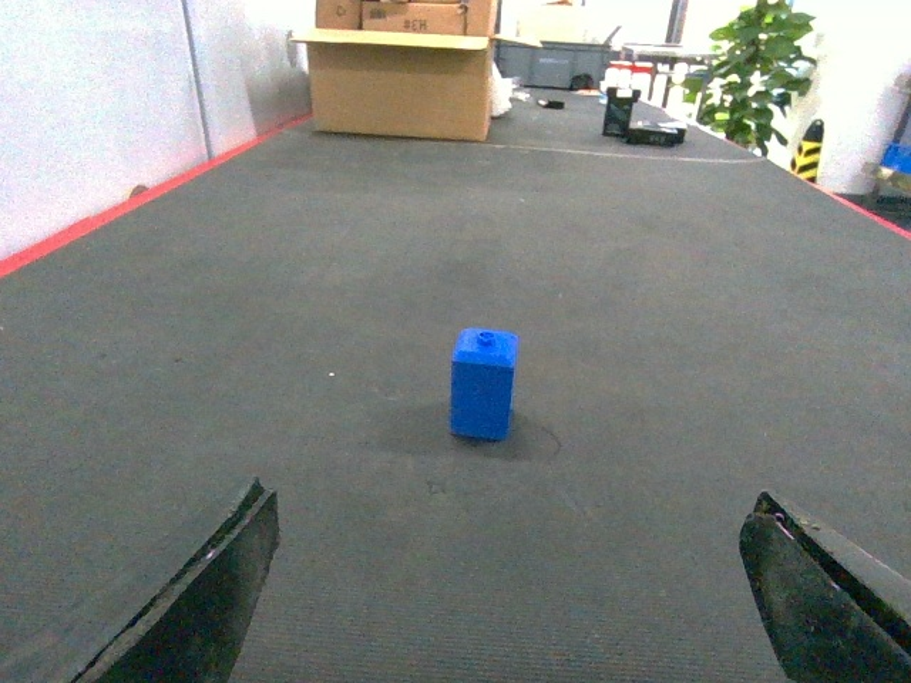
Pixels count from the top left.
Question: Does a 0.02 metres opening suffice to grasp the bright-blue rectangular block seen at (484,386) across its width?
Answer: no

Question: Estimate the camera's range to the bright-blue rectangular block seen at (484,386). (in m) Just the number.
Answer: 0.413

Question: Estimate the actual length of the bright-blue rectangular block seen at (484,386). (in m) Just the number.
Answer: 0.085

